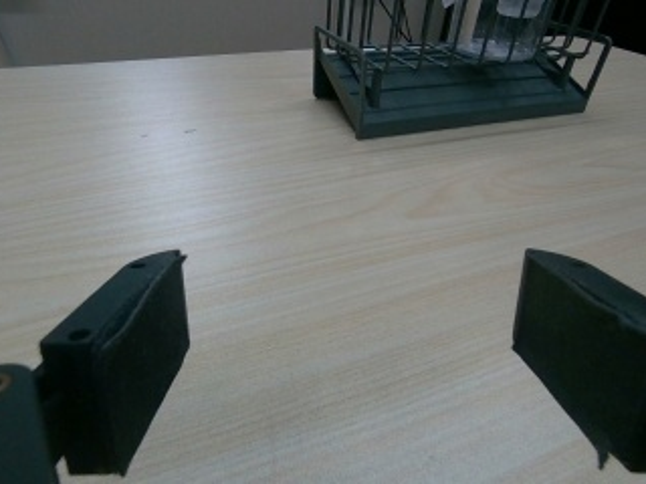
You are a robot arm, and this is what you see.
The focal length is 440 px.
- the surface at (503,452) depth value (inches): 6
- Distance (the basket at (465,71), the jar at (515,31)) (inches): 2
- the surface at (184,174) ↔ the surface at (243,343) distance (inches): 6
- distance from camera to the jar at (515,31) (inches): 14
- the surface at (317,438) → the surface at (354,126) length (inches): 10
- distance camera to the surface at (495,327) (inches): 7
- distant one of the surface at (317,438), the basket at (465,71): basket at (465,71)
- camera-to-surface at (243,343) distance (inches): 7
